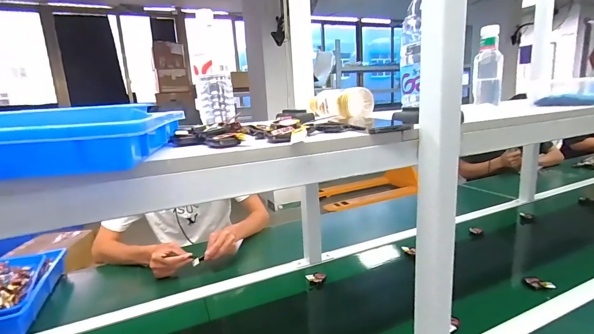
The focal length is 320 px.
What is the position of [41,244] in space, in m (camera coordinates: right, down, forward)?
(-1.627, 0.492, 2.052)

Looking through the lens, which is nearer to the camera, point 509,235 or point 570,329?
point 570,329

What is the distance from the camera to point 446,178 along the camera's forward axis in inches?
17.94

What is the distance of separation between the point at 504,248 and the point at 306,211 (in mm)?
912

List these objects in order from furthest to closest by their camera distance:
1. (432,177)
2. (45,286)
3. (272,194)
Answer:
(272,194) > (45,286) > (432,177)

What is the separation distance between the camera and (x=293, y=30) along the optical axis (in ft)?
2.617

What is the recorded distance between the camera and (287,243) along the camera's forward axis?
1158 millimetres

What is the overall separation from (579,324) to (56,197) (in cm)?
94.8

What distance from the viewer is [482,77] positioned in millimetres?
823

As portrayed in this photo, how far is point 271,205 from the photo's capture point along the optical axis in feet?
9.338

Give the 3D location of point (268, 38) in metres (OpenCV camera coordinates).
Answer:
(-0.215, -0.984, 2.476)

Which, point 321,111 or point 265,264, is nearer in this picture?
point 321,111

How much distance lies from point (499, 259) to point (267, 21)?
207.8cm

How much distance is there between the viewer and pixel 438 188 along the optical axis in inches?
18.07

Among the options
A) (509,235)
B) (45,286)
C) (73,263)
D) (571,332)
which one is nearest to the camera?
(571,332)

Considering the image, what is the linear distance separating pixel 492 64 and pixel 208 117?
27.52 inches

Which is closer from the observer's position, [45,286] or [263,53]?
[45,286]

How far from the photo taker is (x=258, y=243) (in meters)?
1.157

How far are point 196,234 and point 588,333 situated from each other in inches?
42.45

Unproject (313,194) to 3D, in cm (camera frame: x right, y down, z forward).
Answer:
(4.3, 7.3, 85.4)

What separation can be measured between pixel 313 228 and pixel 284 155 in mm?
503

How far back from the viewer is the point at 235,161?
400 millimetres

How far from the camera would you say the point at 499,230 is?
4.207 ft
